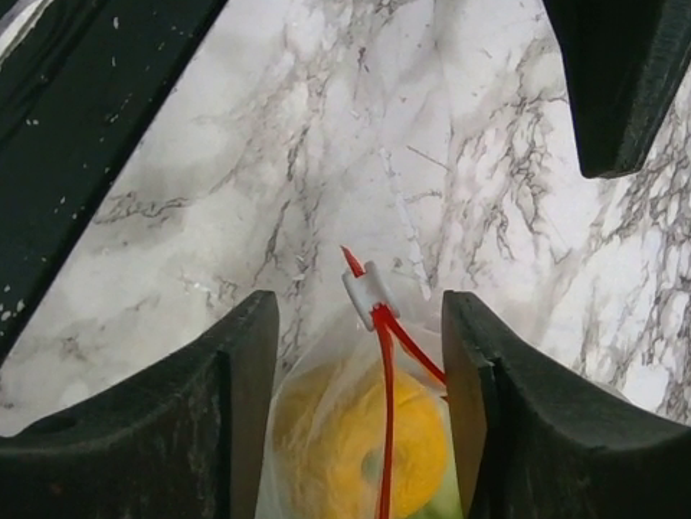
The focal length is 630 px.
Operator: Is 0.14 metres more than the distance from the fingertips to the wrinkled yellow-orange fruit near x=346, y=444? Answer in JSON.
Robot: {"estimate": true}
